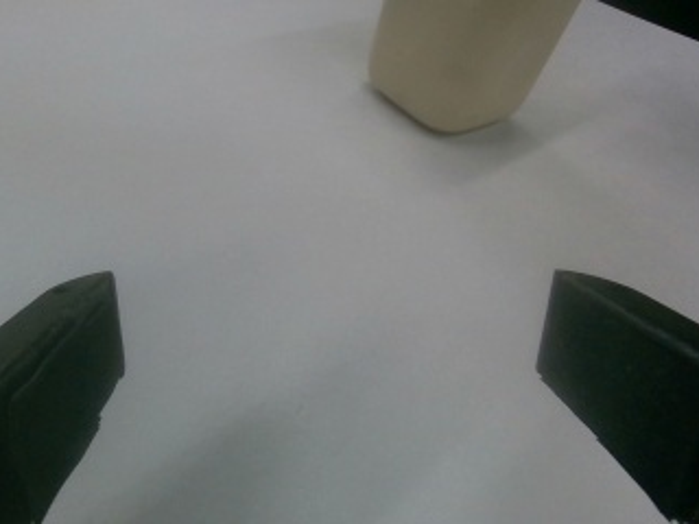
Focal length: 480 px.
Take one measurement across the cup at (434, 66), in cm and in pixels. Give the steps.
Real size ≈ 9.6 cm
Edges: (370, 66), (542, 66)
Size in the image = 542 − 370 = 172 px
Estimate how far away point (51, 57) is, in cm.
27.1
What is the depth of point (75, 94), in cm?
24.9
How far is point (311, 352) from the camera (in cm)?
16.4
